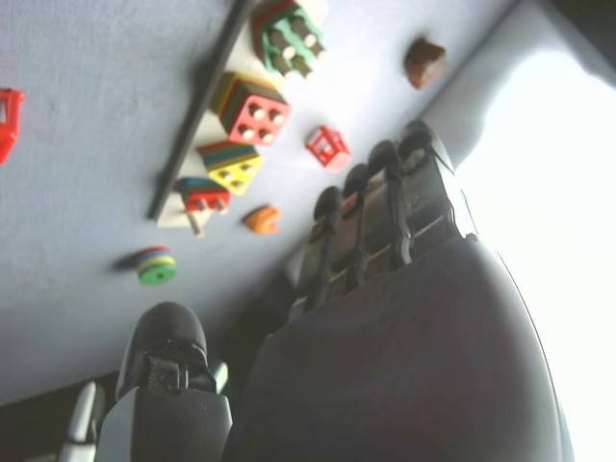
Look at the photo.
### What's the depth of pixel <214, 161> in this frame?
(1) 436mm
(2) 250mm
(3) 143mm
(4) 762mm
2

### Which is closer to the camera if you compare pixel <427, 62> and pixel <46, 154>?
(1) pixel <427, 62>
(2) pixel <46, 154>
2

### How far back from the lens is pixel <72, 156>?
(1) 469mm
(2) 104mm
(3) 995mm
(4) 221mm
4

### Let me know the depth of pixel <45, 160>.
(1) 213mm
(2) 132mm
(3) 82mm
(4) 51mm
1

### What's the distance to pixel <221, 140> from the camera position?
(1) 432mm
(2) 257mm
2

